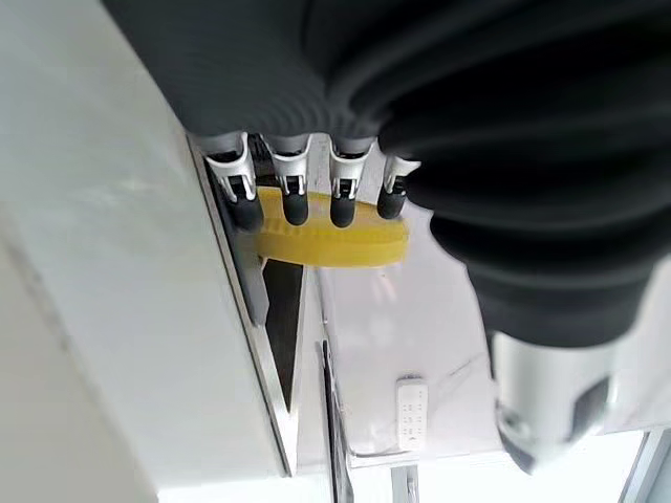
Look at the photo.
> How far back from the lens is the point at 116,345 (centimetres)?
12.2 cm
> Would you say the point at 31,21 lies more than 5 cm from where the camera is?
Yes
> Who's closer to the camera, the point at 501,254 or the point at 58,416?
The point at 501,254
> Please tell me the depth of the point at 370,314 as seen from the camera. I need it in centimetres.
75.6 cm
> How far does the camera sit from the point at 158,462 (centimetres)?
14.1 cm
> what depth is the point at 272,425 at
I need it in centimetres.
17.1 cm
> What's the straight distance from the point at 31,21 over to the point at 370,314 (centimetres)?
70.8 cm
